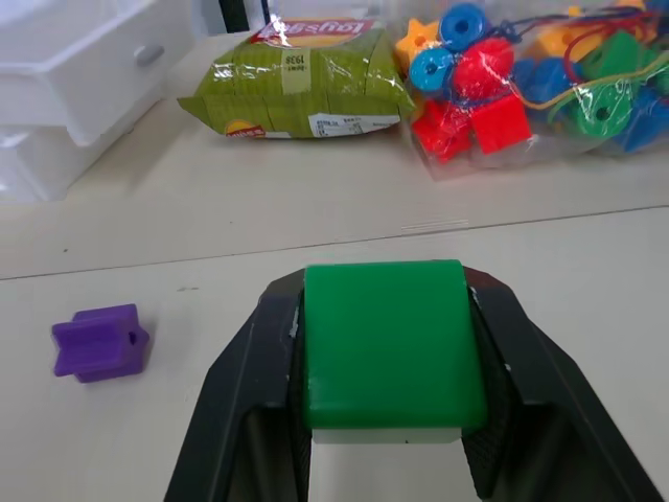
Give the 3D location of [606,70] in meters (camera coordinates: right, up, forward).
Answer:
(0.163, 0.106, 0.242)

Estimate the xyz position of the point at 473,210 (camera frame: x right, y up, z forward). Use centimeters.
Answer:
(8.3, 2.2, 24.4)

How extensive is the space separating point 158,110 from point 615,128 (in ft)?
1.258

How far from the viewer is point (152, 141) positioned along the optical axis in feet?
1.172

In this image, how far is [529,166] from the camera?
0.880ft

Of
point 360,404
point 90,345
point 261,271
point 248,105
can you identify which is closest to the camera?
point 360,404

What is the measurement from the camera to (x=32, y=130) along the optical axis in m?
0.287

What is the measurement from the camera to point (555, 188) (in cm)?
25.0

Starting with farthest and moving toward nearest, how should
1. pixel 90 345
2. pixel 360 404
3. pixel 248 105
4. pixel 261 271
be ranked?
pixel 248 105, pixel 261 271, pixel 90 345, pixel 360 404

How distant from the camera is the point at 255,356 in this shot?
0.062 m

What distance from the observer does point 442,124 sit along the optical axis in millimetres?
269

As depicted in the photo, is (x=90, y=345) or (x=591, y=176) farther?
(x=591, y=176)

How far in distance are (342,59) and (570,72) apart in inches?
5.65

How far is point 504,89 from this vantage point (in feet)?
0.819

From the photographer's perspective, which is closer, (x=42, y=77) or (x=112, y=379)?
(x=112, y=379)

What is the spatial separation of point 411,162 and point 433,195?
41 mm

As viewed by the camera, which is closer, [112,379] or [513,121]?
[112,379]

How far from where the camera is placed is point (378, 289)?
0.237ft

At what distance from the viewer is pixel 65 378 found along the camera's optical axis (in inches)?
7.49

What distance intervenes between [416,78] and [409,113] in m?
0.023

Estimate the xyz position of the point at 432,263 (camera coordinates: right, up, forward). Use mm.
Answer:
(18, -3, 75)

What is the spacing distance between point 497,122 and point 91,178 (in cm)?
30.5

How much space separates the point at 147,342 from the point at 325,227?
0.378 ft
